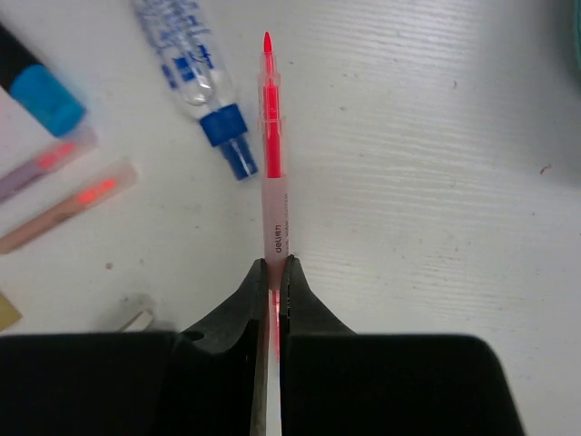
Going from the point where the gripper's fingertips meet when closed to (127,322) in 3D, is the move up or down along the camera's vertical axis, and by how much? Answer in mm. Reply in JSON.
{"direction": "down", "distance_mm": 53}

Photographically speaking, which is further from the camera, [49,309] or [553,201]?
[49,309]

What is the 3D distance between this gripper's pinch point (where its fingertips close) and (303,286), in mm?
41

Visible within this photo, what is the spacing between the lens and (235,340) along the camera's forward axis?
6.9 centimetres

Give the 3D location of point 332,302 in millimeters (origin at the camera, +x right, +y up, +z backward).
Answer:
(26, -53, -234)

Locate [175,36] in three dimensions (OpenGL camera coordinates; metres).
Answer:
(-0.056, 0.089, -0.172)

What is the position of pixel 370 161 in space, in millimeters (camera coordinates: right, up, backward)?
(45, 34, -206)

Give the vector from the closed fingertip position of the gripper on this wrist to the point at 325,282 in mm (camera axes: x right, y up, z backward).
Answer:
(27, -20, -81)

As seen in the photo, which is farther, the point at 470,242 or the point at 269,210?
the point at 470,242

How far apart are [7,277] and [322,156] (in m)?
0.24

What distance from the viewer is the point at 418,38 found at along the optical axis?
0.609 ft

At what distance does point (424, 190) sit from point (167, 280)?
0.572 feet

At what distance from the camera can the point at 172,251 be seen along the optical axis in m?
0.23

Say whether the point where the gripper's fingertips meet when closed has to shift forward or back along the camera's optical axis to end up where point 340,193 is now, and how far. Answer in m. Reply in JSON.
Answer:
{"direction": "forward", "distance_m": 0.064}

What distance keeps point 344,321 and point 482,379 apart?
213 mm

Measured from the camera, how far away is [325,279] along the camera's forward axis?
230 millimetres

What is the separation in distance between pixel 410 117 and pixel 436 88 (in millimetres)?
19

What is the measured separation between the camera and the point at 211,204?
8.79 inches

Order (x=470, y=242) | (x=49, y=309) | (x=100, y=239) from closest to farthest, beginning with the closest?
(x=470, y=242), (x=100, y=239), (x=49, y=309)

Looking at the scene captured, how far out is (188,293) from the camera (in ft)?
0.80

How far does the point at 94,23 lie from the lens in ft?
0.65

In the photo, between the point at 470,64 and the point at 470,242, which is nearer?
the point at 470,64

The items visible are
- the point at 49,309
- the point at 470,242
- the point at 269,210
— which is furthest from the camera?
the point at 49,309

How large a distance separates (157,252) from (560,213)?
246mm

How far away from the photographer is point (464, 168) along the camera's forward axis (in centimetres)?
20.2

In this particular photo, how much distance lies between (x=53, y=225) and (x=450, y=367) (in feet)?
0.87

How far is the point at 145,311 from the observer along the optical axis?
0.795 ft
